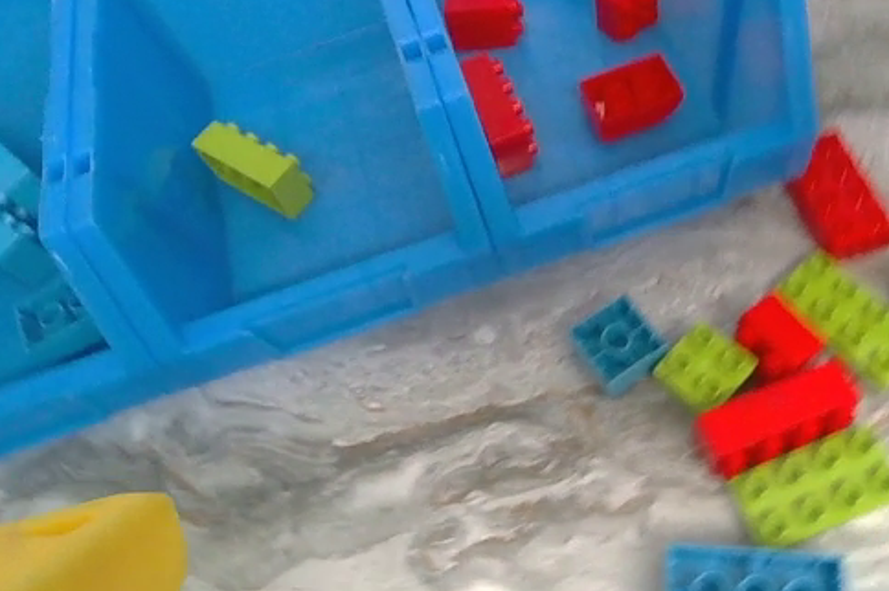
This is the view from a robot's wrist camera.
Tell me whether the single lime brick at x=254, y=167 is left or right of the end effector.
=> left
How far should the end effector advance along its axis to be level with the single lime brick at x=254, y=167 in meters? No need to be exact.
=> about 0.29 m
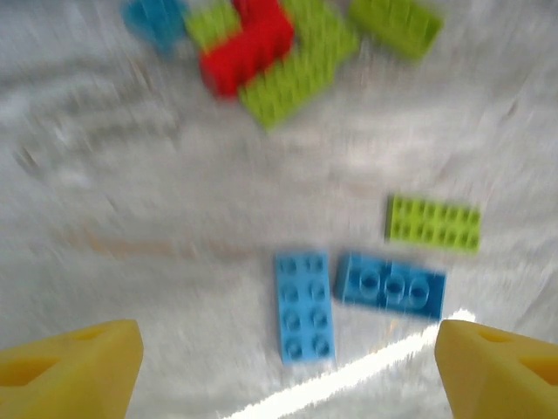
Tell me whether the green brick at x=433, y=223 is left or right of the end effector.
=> right
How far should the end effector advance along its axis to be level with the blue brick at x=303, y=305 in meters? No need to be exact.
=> about 0.09 m
